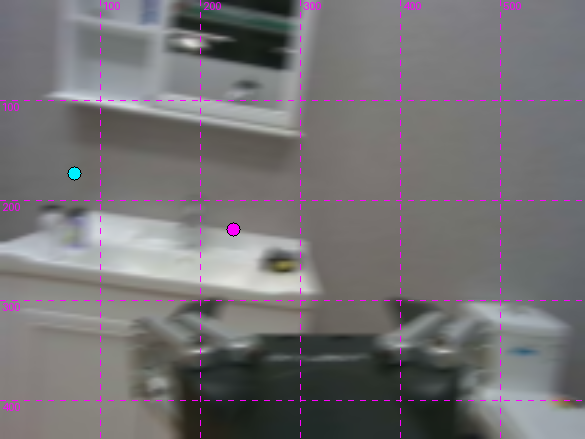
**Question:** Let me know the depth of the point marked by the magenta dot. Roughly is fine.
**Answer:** 1.3 m

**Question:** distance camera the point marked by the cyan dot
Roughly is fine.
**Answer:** 1.3 m

